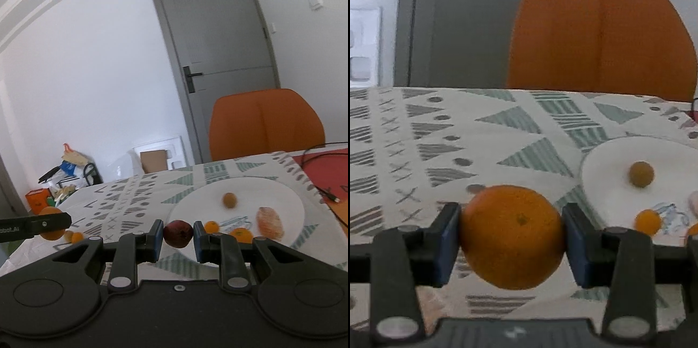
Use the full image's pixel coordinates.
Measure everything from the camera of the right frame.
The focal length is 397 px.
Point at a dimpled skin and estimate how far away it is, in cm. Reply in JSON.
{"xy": [511, 237], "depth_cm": 12.8}
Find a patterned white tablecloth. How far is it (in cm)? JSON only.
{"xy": [391, 146], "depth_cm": 40.0}
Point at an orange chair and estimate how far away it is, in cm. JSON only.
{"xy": [603, 35], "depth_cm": 87.1}
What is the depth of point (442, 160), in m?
0.389
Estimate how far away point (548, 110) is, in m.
0.531
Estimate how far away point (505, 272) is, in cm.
12.8
